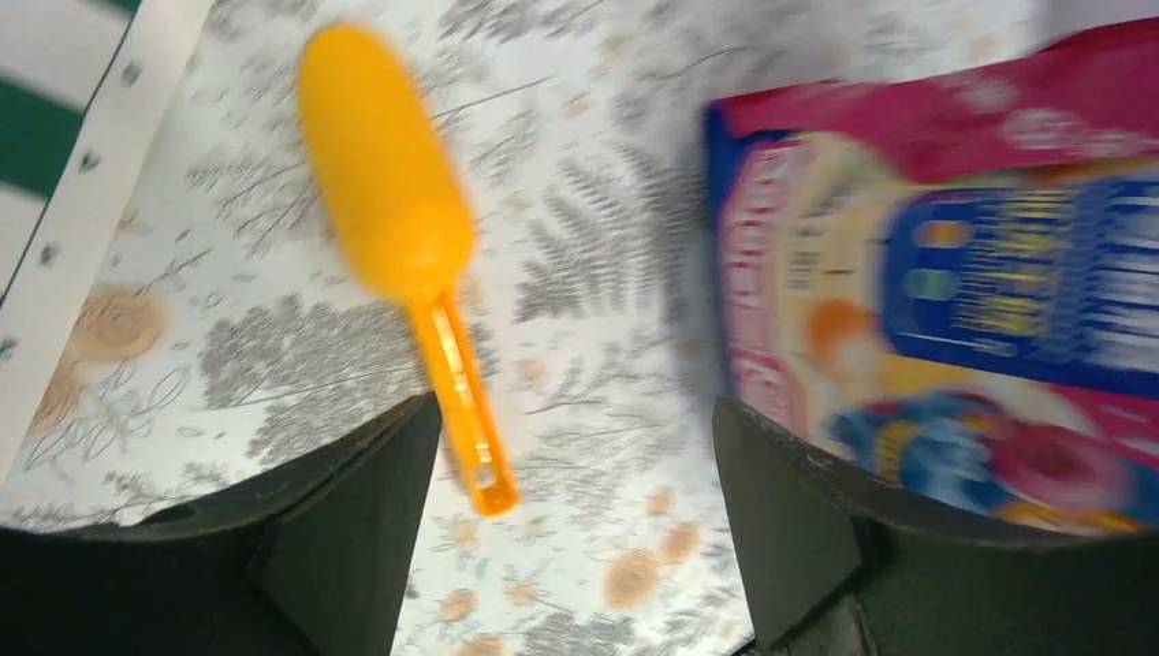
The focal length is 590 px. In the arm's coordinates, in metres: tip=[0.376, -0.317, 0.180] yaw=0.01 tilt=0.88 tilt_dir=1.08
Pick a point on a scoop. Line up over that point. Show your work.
Scoop: at (392, 197)
Spot straight below the gripper: (422, 339)
Error right in the picture ≈ -0.015 m
Error up in the picture ≈ 0.061 m
Picture right, in the arm's axes = (cos(yaw), sin(yaw)) = (cos(0.01), sin(0.01)) = (1.000, 0.010)
Picture up, in the arm's axes = (-sin(yaw), cos(yaw)) = (-0.010, 1.000)
Move = error right * picture right + error up * picture up = -0.015 * (1.000, 0.010) + 0.061 * (-0.010, 1.000) = (-0.016, 0.061) m
New position = tip + move = (0.376, -0.317) + (-0.016, 0.061) = (0.360, -0.256) m
Length of the move = sqrt((-0.016)^2 + 0.061^2) = 0.063 m
Already lined up (within 0.02 m)? 0.063 >= 0.02, so no
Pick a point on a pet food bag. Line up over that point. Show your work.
Pet food bag: at (935, 205)
Spot straight below the gripper: (422, 339)
Error right in the picture ≈ 0.164 m
Error up in the picture ≈ 0.058 m
Picture right, in the arm's axes = (cos(yaw), sin(yaw)) = (cos(0.01), sin(0.01)) = (1.000, 0.010)
Picture up, in the arm's axes = (-sin(yaw), cos(yaw)) = (-0.010, 1.000)
Move = error right * picture right + error up * picture up = 0.164 * (1.000, 0.010) + 0.058 * (-0.010, 1.000) = (0.163, 0.060) m
New position = tip + move = (0.376, -0.317) + (0.163, 0.060) = (0.539, -0.257) m
Length of the move = sqrt(0.163^2 + 0.060^2) = 0.174 m
Already lined up (within 0.02 m)? 0.174 >= 0.02, so no
